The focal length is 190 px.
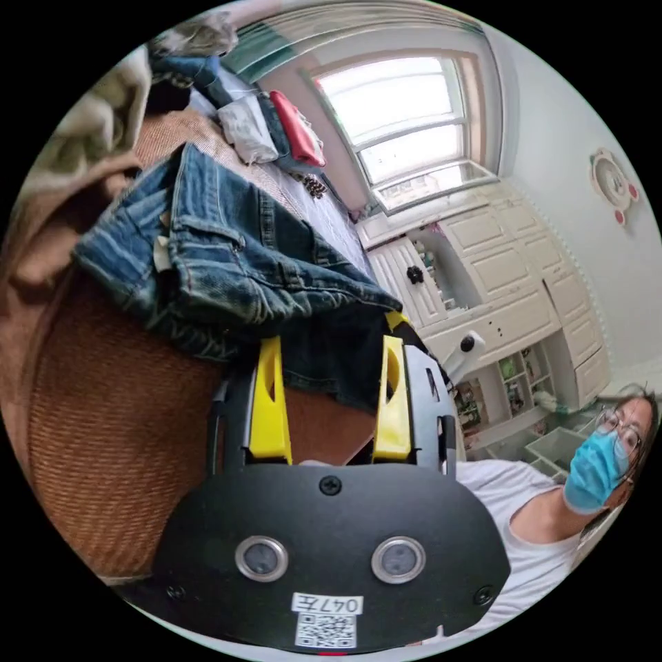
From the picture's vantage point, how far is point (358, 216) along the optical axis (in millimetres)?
3555

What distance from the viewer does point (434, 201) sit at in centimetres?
279.6

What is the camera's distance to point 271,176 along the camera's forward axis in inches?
25.85

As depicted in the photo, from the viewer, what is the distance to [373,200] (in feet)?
10.91

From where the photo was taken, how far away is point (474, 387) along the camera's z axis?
2.93m

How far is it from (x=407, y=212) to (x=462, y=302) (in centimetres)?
191.1

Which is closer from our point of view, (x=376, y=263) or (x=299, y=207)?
(x=299, y=207)

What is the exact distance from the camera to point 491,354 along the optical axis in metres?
2.19

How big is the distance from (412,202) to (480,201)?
1.34 metres

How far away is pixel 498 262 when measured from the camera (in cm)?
227.3

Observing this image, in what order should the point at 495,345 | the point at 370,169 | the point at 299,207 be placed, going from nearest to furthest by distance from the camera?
the point at 299,207
the point at 495,345
the point at 370,169

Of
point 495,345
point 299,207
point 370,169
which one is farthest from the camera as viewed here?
point 370,169

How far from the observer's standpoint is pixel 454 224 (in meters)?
2.65

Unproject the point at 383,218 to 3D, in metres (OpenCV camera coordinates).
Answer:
(0.949, -2.220, 3.214)

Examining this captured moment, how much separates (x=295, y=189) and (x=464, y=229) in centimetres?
307.9

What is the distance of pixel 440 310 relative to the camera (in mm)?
2595

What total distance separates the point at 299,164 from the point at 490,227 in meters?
3.39

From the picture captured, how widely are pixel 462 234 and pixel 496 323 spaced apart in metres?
1.58

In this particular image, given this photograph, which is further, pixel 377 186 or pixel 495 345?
pixel 377 186

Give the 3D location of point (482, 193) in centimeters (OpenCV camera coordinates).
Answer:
(282.5, -270.2, 238.7)

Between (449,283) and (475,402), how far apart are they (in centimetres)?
222.1

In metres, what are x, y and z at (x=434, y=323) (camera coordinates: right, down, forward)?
(1.481, -0.188, 2.599)
